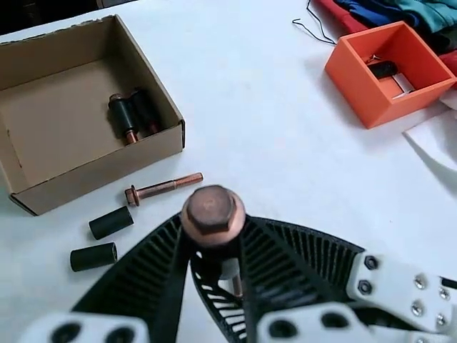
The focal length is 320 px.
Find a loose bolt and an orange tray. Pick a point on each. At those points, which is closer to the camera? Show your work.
Loose bolt: pixel (165, 187), depth ≈ 30.9 cm
Orange tray: pixel (357, 86), depth ≈ 37.1 cm
Depths: 30.9 < 37.1
Closer to the camera: loose bolt
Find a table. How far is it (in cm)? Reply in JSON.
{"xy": [271, 143], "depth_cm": 35.5}
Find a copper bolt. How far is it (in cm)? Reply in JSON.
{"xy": [213, 213], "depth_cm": 11.2}
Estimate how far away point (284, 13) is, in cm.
44.7
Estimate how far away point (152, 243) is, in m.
0.108
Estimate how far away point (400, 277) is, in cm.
12.0
